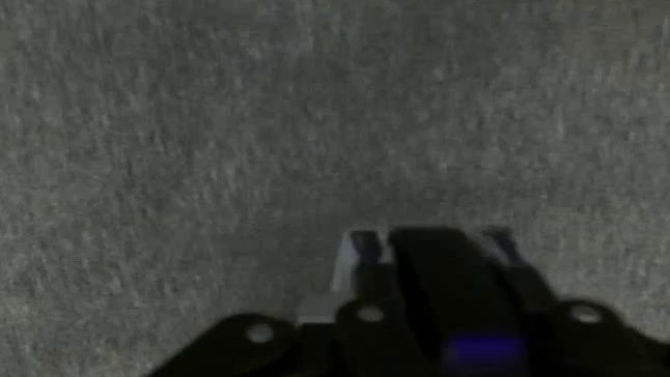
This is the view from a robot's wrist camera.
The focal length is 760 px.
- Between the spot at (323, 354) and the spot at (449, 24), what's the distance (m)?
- 0.110 m
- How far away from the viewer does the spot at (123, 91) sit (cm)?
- 20.3 cm
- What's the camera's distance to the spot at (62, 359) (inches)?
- 9.1 in
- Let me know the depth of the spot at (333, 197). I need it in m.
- 0.217 m
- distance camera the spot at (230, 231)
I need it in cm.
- 21.9 cm
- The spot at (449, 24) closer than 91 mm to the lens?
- No
